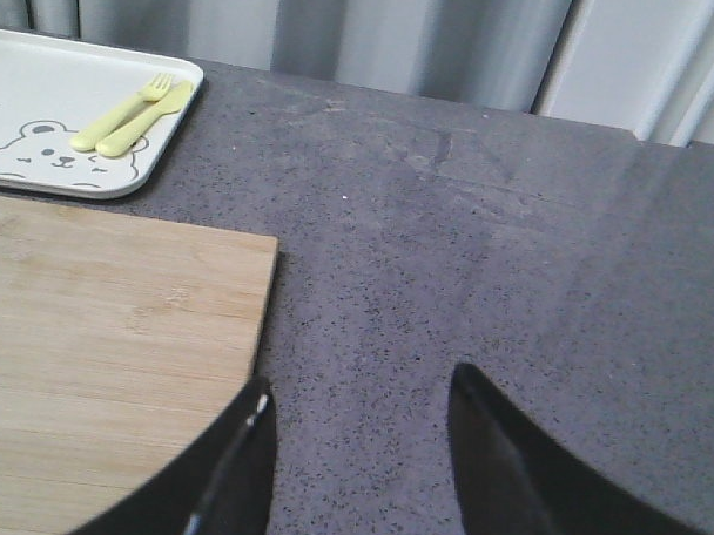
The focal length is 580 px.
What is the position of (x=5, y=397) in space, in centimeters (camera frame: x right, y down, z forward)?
(-17.0, 6.3, 28.3)

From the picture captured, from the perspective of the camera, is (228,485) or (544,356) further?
(544,356)

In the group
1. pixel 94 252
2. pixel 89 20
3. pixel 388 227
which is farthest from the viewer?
pixel 89 20

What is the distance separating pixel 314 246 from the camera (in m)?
0.439

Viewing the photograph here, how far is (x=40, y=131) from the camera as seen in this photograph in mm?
492

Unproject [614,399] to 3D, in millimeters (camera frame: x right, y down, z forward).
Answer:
(162, 83, 368)

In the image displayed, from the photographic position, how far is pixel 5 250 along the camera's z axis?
0.359 metres

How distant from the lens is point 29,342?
0.310 metres

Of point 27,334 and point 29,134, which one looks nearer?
point 27,334

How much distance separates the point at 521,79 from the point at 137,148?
1.499 ft

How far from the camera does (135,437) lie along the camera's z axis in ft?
0.913

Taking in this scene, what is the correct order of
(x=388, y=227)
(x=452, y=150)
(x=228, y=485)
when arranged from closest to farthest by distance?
1. (x=228, y=485)
2. (x=388, y=227)
3. (x=452, y=150)

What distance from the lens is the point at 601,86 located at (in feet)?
2.237

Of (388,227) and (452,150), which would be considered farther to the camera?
(452,150)

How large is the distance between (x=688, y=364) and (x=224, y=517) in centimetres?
41.0

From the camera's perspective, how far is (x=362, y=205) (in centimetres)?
49.2

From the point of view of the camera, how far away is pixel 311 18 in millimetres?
671

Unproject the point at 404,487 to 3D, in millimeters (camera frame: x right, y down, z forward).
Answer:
(24, 112, 299)

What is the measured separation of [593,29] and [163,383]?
595 mm

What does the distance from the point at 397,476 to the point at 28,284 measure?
0.238 meters

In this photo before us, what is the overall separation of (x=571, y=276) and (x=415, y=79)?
0.355 m

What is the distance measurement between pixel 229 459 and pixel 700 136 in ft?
2.577

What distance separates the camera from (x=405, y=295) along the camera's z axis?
0.413 meters
